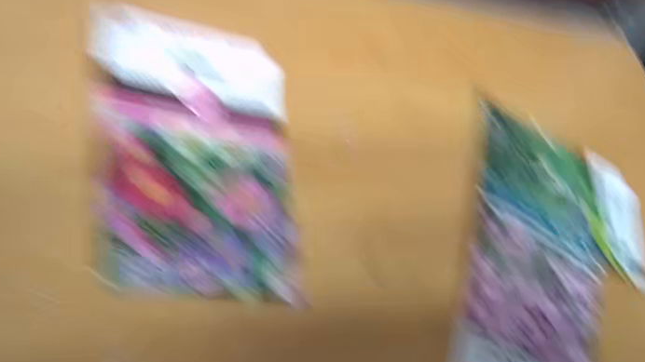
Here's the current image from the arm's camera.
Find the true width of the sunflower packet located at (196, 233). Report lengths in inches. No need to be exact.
Around 5 in, I'd say.
